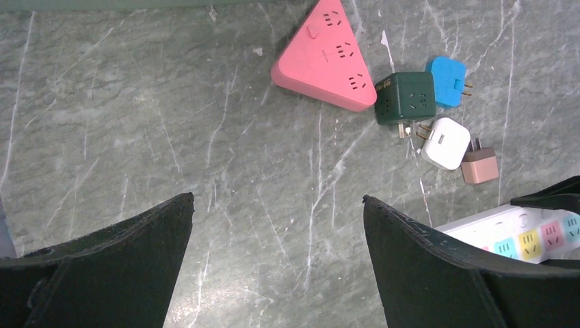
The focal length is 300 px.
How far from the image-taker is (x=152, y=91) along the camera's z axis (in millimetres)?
356

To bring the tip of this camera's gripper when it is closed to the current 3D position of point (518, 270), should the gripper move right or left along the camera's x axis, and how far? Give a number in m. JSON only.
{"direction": "right", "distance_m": 0.052}

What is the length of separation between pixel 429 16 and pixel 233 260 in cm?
43.6

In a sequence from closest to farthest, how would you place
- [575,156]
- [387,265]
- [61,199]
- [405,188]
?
[387,265] → [61,199] → [405,188] → [575,156]

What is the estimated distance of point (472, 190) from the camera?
43.2 cm

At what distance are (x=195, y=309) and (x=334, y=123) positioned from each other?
295mm

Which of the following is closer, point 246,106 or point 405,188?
point 246,106

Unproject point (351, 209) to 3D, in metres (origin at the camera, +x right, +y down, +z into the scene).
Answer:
(0.083, 0.059, 0.398)

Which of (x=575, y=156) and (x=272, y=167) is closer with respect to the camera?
(x=272, y=167)

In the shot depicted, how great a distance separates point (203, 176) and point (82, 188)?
138mm

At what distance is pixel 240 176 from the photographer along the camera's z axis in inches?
14.68

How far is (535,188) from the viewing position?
45.2cm

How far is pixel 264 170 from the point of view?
378mm

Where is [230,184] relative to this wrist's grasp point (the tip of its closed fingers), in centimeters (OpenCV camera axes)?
(-6.7, 0.6, 22.1)

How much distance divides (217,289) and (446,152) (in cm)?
35.6

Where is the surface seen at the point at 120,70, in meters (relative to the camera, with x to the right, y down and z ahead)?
(-0.202, -0.115, 0.350)

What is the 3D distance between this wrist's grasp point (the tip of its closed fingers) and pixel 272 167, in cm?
23.2

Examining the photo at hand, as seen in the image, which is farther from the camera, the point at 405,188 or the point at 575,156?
the point at 575,156

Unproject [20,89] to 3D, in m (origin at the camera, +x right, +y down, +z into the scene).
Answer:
(-0.305, -0.087, 0.331)

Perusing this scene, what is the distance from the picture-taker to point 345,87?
1.184 feet

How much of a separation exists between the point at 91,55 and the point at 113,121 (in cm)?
8.3

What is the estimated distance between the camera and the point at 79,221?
339 mm

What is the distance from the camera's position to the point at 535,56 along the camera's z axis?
0.457m

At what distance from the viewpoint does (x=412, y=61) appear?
0.419 m

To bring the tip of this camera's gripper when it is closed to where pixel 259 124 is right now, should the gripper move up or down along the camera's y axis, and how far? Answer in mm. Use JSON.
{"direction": "up", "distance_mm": 70}

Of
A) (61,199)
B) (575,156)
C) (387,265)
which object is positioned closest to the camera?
(387,265)

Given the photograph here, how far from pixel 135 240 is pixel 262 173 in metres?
0.285
